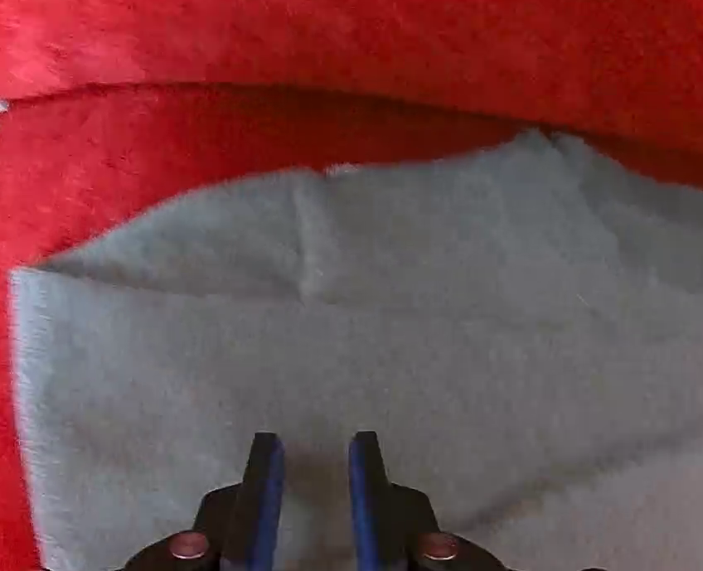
Question: Is the spot at pixel (477,361) at less than 10 centimetres from the camera?
Answer: No.

Question: depth of the spot at pixel (53,55)
Say it as you would aloud.
Answer: Twelve centimetres.

Question: Does the spot at pixel (89,254) lie beyond 30 centimetres of the camera?
Answer: No.

Question: please estimate depth for the spot at pixel (627,234)
Say it as you would aloud.
Answer: Eighteen centimetres.

Question: The spot at pixel (152,298) — depth? Say it as you would aloud.
Answer: Fourteen centimetres.

Question: Measure the straight-line distance from the spot at pixel (89,254) to the spot at pixel (152,298). Say it as you would aloud.
Answer: Three centimetres.

Question: is the camera less than 30 centimetres away from the spot at pixel (456,380)
Answer: Yes.

Question: What's the distance to the spot at pixel (260,45) from the camera position? Say it as you would aloud.
Answer: Thirteen centimetres.

